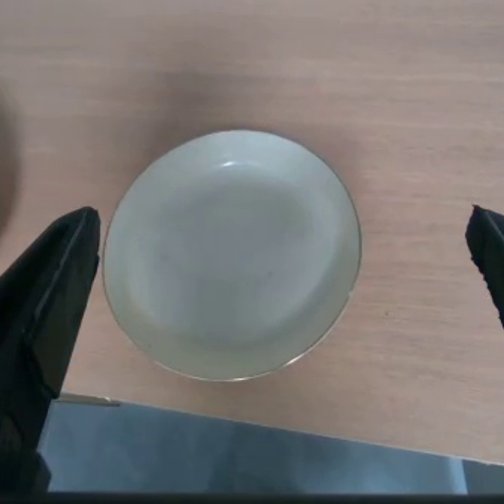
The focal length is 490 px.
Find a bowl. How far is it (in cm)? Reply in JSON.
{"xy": [234, 249], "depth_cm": 30.4}
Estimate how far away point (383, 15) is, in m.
0.351
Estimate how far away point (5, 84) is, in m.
0.397
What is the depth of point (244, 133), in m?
0.308
